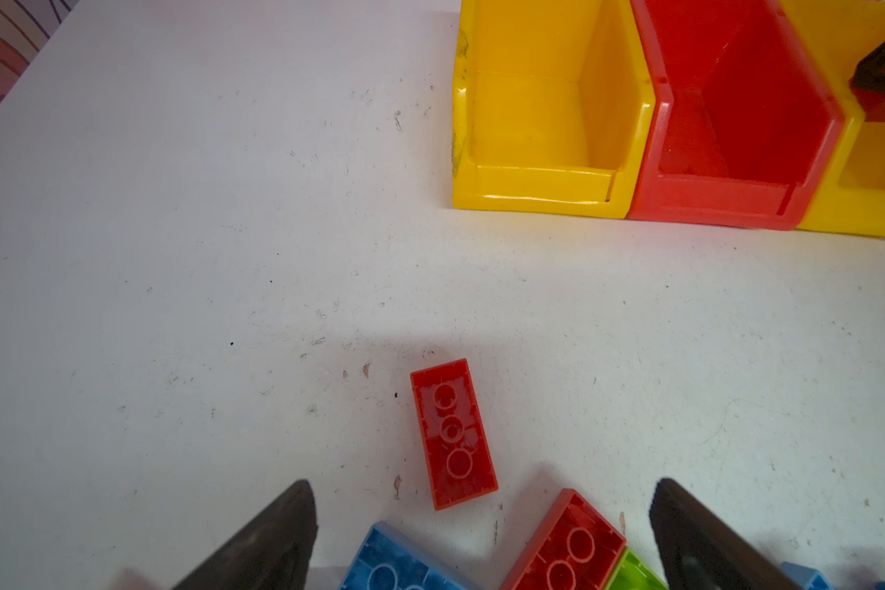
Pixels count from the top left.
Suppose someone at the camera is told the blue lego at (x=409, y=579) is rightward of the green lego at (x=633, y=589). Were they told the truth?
No

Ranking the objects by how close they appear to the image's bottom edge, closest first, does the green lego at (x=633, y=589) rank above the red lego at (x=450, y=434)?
Yes

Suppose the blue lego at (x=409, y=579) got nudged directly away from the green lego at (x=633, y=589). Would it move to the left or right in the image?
Left

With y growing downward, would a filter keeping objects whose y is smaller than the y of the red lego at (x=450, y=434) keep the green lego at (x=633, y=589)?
No

